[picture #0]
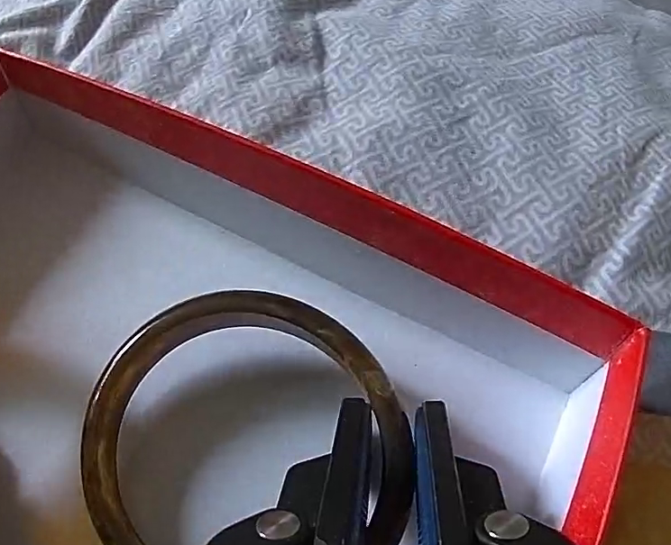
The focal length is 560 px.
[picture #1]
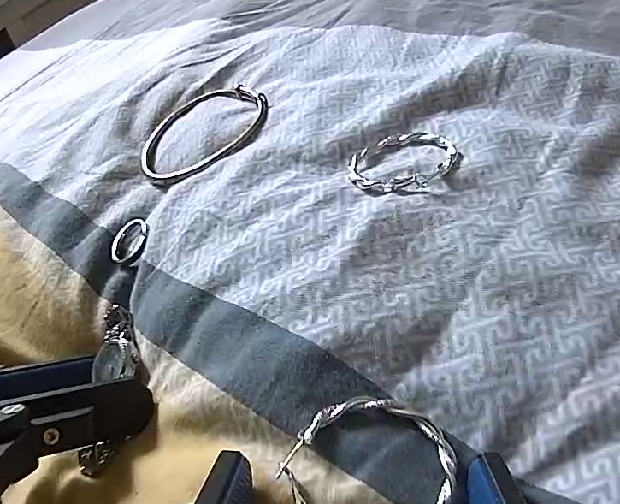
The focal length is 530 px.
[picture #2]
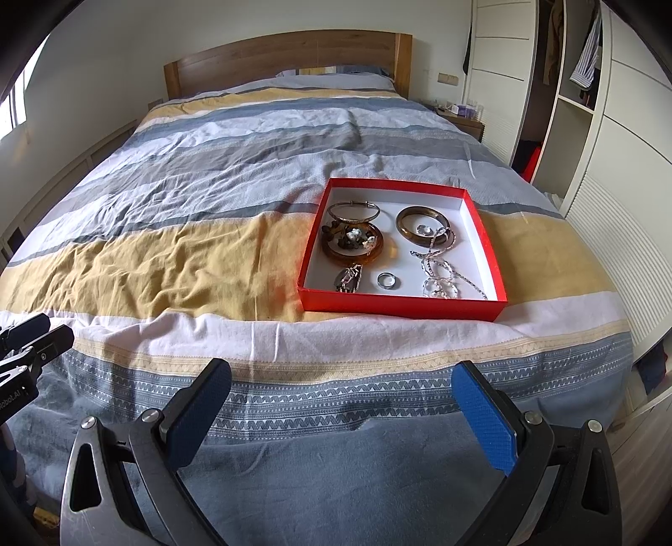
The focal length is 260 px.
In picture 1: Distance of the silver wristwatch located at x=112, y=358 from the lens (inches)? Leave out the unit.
6.2
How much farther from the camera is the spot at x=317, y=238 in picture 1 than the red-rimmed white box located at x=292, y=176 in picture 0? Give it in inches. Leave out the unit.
1.9
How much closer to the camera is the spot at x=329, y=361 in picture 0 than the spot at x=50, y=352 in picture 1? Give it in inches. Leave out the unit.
1.8
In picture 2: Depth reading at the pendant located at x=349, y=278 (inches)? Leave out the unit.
10.7
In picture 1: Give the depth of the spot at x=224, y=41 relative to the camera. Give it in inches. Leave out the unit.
13.4
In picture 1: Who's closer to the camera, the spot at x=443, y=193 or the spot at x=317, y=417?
spot at x=317, y=417
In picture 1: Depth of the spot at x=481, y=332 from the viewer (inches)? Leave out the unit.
5.0
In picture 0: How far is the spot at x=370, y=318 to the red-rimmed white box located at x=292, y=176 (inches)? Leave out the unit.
1.5
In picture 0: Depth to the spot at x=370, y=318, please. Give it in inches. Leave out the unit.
5.1
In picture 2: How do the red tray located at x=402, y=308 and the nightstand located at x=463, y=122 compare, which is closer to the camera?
red tray
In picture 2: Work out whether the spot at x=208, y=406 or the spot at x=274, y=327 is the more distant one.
spot at x=274, y=327
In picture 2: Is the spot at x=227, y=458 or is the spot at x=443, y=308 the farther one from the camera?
spot at x=443, y=308
